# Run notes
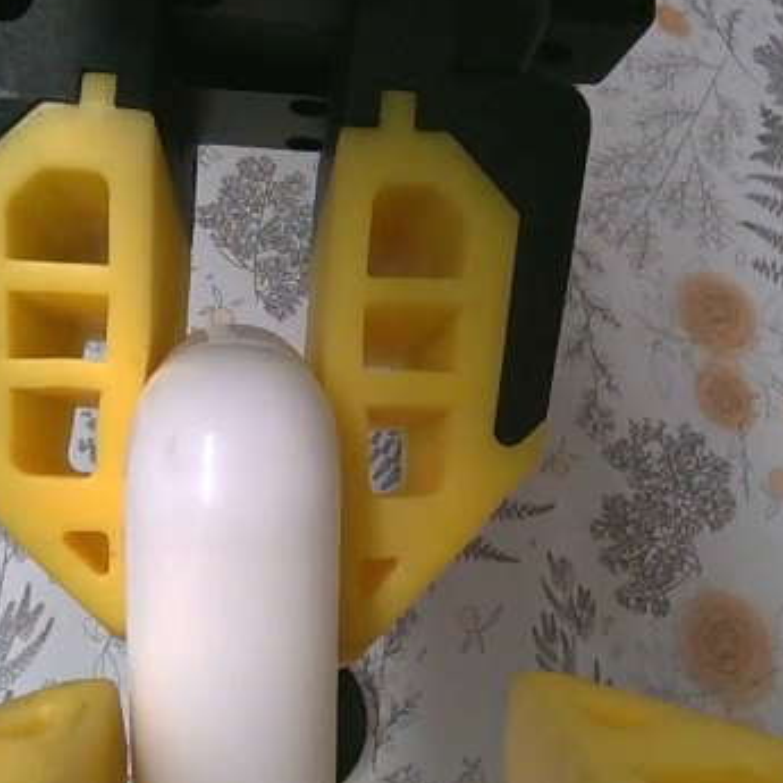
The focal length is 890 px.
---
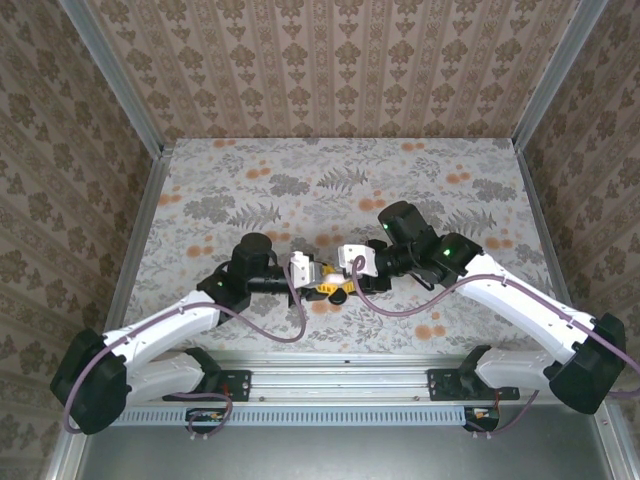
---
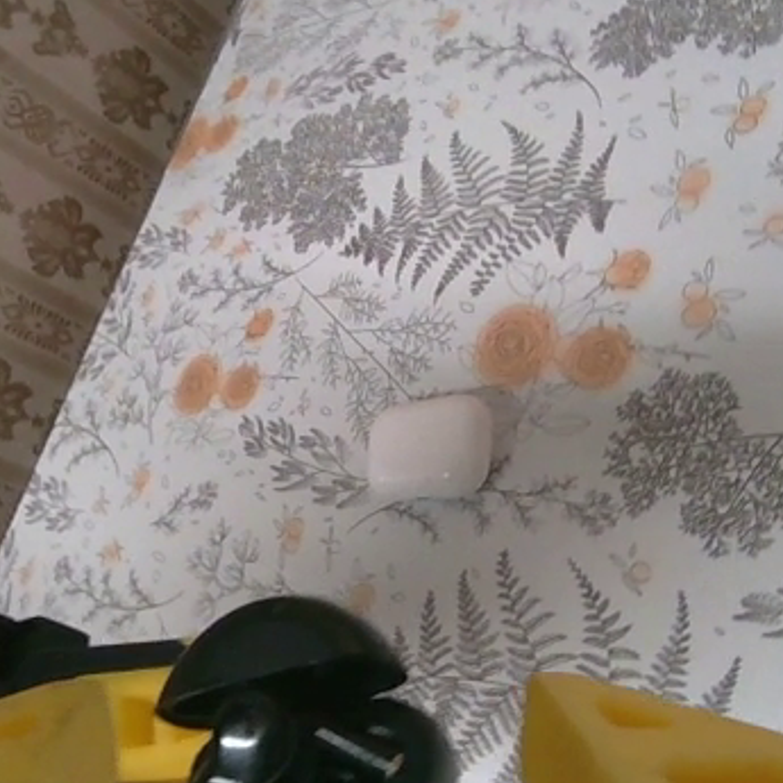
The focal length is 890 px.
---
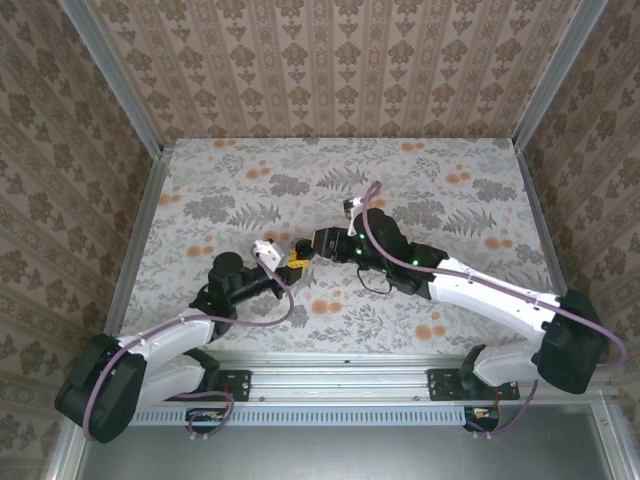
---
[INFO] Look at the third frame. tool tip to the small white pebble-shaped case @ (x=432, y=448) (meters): 0.290
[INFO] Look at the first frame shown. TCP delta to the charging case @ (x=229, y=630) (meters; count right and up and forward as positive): -0.008, 0.017, -0.005
